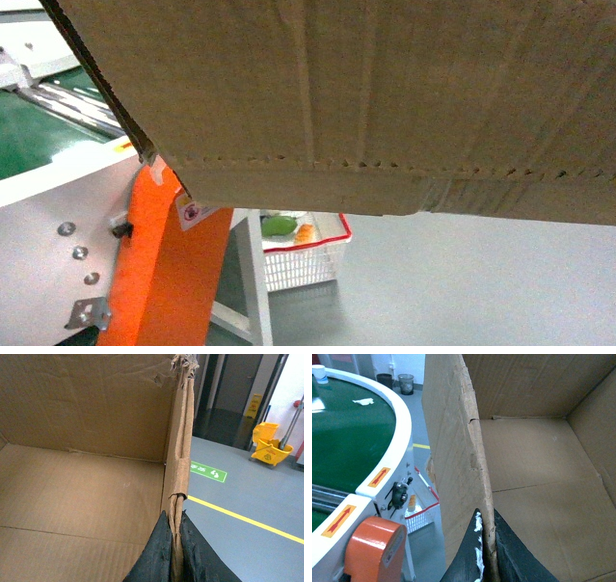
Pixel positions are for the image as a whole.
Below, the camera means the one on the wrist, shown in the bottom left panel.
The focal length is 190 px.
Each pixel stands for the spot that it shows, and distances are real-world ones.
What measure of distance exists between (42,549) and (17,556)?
2.8cm

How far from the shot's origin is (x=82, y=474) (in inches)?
12.40

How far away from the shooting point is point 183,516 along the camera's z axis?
0.281 feet

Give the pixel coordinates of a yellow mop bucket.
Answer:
[269, 444]

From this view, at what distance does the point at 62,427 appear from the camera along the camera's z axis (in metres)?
0.294

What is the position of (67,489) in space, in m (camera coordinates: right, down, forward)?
(-0.137, 0.028, 0.298)

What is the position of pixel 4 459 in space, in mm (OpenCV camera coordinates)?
(-259, -21, 325)

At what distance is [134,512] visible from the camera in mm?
277

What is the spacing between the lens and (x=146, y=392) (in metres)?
0.230

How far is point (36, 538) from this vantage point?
249 millimetres

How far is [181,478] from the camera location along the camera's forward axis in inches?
4.00

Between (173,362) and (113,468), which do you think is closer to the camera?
(173,362)

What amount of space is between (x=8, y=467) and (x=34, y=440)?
6.2 cm

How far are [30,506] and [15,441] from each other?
13.8 cm

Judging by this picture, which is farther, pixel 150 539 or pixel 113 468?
pixel 113 468

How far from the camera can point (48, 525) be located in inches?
10.27

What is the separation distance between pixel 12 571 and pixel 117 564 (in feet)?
0.399
